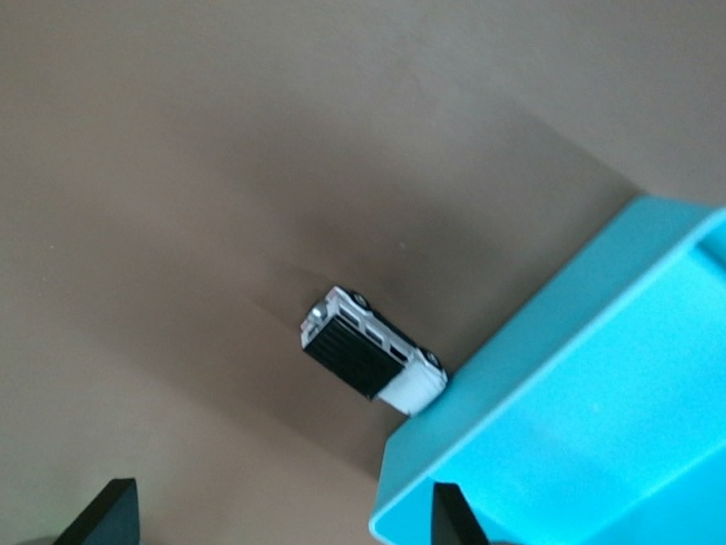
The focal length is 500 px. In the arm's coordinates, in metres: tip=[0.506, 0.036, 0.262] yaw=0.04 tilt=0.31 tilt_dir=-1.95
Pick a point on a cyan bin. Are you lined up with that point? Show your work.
Cyan bin: pixel (603, 427)
Spot straight below the gripper: (347, 259)
Offset right in the image: about 0.225 m
Offset up in the image: about -0.145 m
Image right, in the arm's axes = (cos(yaw), sin(yaw)) = (cos(0.04), sin(0.04)) = (0.999, 0.040)
Image up, in the arm's axes = (-sin(yaw), cos(yaw)) = (-0.040, 0.999)
Move = offset right * image right + offset up * image up = 0.225 * (0.999, 0.040) + (-0.145) * (-0.040, 0.999) = (0.231, -0.136) m
Target = tip + move = (0.506, 0.036) + (0.231, -0.136) = (0.737, -0.100) m
Length of the move = sqrt(0.231^2 + (-0.136)^2) = 0.268 m
Lined up (within 0.02 m)? 0.268 >= 0.02, so no
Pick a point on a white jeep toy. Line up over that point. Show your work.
White jeep toy: pixel (372, 350)
Spot straight below the gripper: (347, 259)
Offset right in the image: about 0.023 m
Offset up in the image: about -0.055 m
Image right, in the arm's axes = (cos(yaw), sin(yaw)) = (cos(0.04), sin(0.04)) = (0.999, 0.040)
Image up, in the arm's axes = (-sin(yaw), cos(yaw)) = (-0.040, 0.999)
Move = offset right * image right + offset up * image up = 0.023 * (0.999, 0.040) + (-0.055) * (-0.040, 0.999) = (0.025, -0.054) m
Target = tip + move = (0.506, 0.036) + (0.025, -0.054) = (0.531, -0.018) m
Length of the move = sqrt(0.025^2 + (-0.054)^2) = 0.060 m
Lined up before moving (within 0.02 m)? 0.060 >= 0.02, so no
